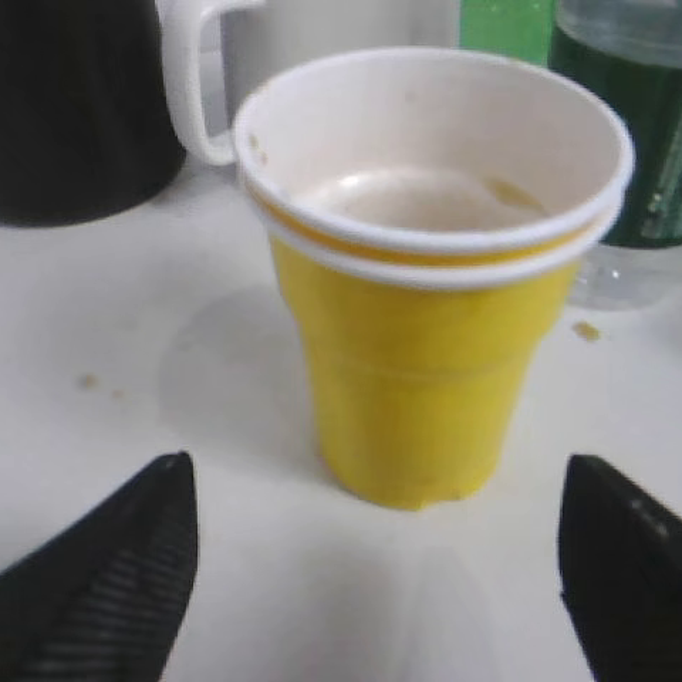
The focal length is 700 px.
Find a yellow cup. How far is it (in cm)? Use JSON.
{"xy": [434, 284], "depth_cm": 10.8}
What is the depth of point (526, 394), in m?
0.193
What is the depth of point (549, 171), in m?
0.144
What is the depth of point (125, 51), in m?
0.234
